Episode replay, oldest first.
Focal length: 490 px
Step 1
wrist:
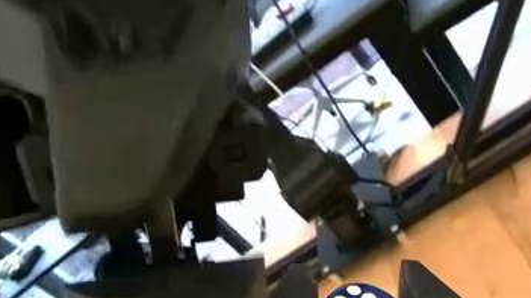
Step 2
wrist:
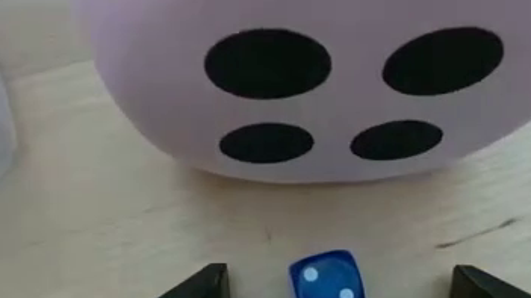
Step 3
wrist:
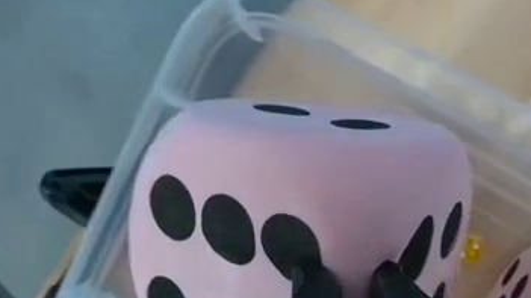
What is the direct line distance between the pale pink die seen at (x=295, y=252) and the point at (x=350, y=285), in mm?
19
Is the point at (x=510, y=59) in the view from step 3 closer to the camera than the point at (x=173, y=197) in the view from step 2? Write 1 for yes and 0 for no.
0
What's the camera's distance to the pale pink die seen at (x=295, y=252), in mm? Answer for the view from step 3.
108
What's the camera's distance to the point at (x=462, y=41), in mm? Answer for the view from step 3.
274
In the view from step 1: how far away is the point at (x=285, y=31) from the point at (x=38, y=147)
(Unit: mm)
1101
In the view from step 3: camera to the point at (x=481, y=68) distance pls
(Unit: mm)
270
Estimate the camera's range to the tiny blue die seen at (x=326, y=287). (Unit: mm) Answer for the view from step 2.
106
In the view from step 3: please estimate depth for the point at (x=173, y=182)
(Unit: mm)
129
